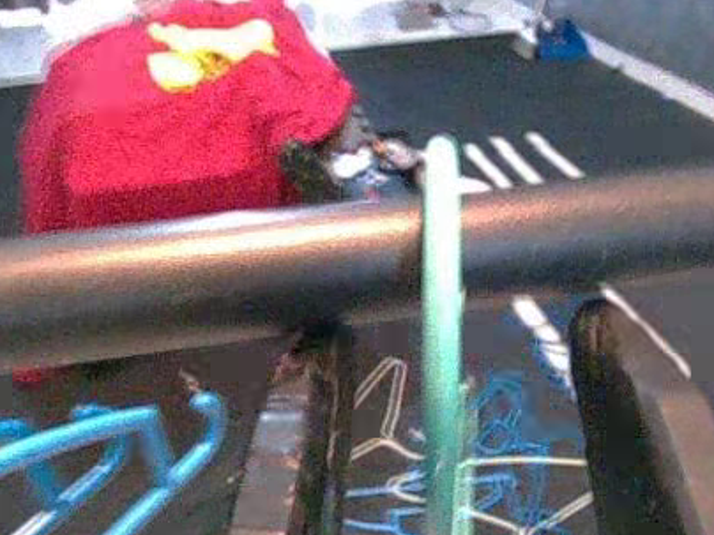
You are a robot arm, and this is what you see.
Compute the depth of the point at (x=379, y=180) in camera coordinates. Roughly 168 cm.
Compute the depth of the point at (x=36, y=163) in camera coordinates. Roughly 122 cm.
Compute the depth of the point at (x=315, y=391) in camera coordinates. Roughly 8 cm.
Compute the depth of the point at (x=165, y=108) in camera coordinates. Roughly 119 cm.
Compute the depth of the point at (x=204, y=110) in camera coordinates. Roughly 119 cm.
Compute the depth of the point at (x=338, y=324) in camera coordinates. Roughly 9 cm.
